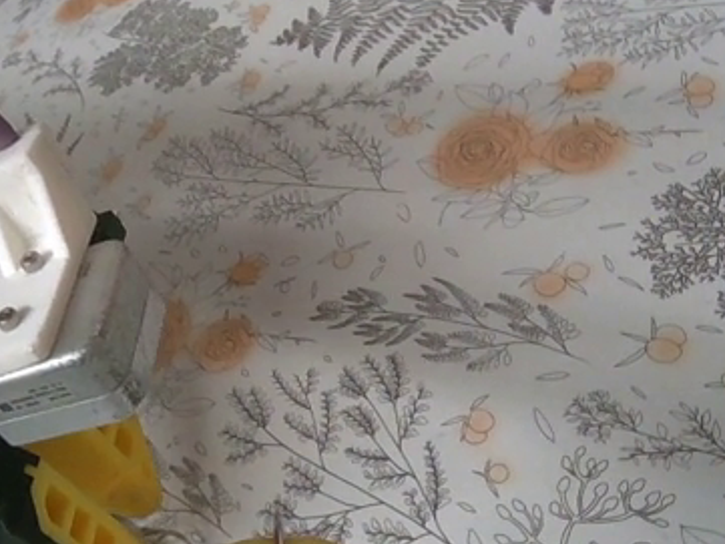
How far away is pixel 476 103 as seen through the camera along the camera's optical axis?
373mm

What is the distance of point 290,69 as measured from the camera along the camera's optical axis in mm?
436

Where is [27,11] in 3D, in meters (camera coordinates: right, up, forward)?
(-0.265, 0.207, 0.594)

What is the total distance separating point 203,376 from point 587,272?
16.4cm

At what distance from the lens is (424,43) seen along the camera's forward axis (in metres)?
0.409

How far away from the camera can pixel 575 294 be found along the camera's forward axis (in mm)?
303

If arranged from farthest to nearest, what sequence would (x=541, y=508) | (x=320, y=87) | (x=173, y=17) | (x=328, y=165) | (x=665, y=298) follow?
(x=173, y=17) → (x=320, y=87) → (x=328, y=165) → (x=665, y=298) → (x=541, y=508)

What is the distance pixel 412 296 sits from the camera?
0.327 metres

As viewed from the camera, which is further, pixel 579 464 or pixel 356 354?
pixel 356 354

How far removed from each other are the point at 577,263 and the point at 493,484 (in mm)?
92

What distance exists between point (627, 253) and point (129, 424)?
0.193m

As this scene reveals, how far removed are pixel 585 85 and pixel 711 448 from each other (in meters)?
0.170

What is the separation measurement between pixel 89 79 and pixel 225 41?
104 millimetres

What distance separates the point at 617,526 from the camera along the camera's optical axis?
0.834 ft

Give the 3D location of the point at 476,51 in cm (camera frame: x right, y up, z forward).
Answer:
(5.5, 10.8, 39.3)

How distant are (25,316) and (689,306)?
0.729 ft

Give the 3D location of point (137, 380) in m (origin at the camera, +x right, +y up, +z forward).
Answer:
(-0.053, -0.026, 0.181)

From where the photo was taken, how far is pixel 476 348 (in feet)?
0.999

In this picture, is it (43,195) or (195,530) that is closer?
(43,195)

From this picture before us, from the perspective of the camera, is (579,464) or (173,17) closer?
(579,464)

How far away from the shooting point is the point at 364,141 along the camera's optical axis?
0.385 metres

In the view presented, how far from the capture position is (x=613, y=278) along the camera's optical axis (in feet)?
0.991

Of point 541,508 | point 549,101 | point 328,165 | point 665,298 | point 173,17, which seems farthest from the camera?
point 173,17
